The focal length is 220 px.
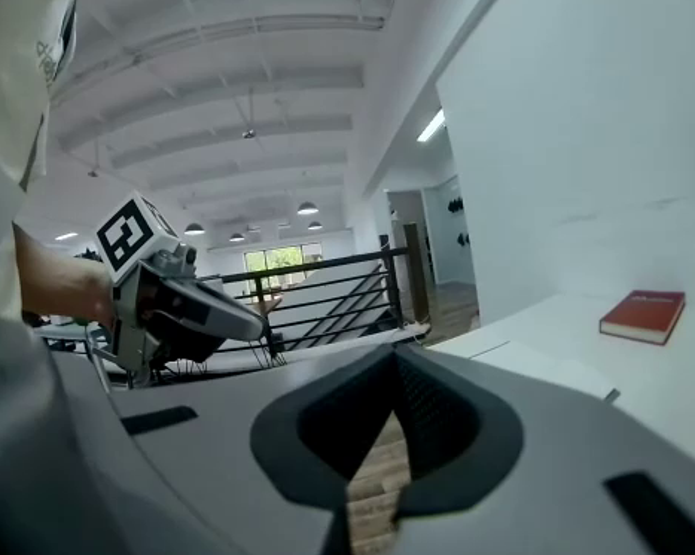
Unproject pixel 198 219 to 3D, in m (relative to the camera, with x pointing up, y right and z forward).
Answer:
(1.365, -3.917, 5.392)

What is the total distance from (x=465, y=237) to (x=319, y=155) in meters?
3.76

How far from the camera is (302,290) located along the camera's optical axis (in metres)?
3.42

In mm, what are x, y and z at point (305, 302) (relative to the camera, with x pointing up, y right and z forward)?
(-377, -615, 3398)

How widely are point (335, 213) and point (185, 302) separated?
5.38 meters

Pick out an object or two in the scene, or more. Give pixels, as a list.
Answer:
- closed red book (643,316)

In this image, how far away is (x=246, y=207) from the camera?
17.167 feet

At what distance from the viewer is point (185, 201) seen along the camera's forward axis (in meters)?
5.06

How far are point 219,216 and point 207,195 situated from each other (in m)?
0.60

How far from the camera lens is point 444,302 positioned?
134.89 inches

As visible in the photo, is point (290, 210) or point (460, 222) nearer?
point (460, 222)

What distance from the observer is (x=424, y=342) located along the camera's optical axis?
2.22 m

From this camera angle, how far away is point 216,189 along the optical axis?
507.3 cm

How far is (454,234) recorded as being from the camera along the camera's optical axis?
4216 mm

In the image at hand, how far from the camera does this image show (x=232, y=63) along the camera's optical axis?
1.96 metres

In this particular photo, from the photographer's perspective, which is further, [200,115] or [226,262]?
[226,262]

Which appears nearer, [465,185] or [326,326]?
[465,185]

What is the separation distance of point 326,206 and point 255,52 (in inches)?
142.07
